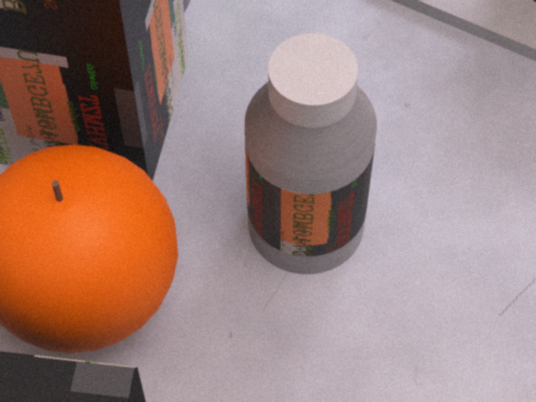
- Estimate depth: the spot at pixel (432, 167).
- 0.506 m.
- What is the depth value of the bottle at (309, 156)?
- 0.415 m.
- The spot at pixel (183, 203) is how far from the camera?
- 0.498 m.
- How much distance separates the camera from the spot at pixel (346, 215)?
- 0.450 m.
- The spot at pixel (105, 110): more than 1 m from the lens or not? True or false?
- False.
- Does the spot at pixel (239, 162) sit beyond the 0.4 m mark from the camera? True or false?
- True.
